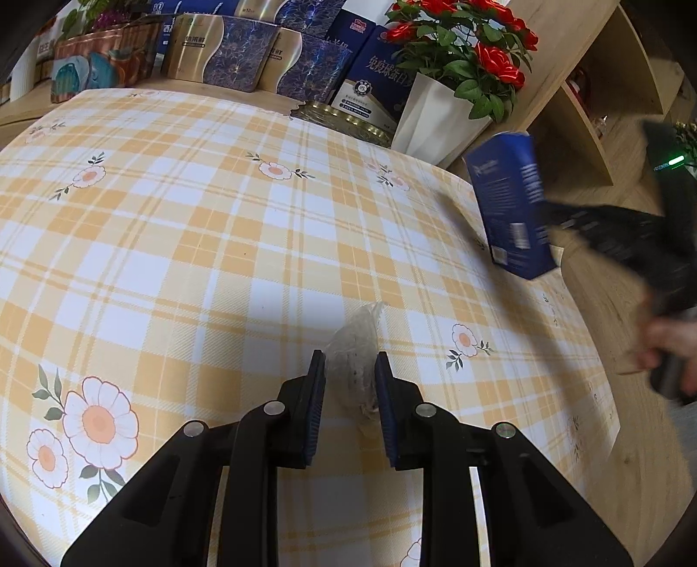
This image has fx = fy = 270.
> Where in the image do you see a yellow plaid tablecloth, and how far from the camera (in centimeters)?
(196, 244), 14 centimetres
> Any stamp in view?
No
